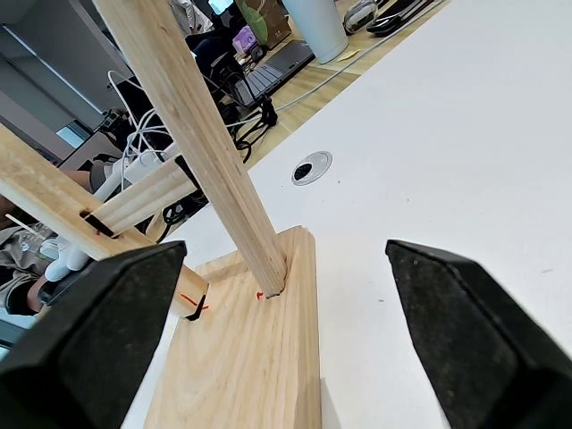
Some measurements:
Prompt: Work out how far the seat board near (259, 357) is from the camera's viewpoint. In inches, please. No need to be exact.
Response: 7in.

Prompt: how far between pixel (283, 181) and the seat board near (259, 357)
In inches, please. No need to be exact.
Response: 9in.

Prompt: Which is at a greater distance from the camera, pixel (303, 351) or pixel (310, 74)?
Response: Pixel (310, 74).

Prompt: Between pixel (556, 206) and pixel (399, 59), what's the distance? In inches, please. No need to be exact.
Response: 12in.

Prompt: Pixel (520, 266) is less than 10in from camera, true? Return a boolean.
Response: True

